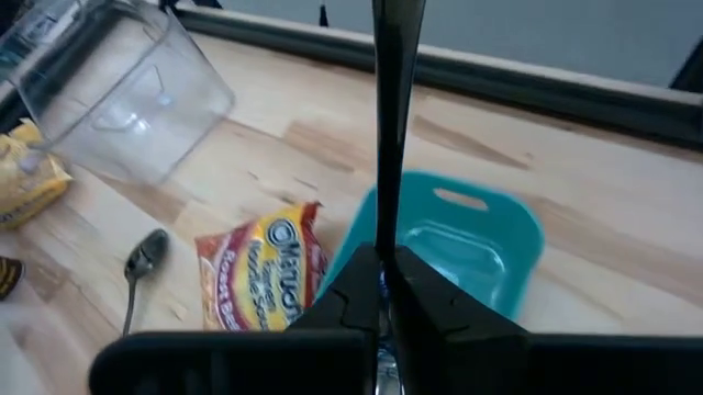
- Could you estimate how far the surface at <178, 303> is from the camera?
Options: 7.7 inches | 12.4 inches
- 12.4 inches
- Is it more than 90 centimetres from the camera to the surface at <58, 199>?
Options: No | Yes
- No
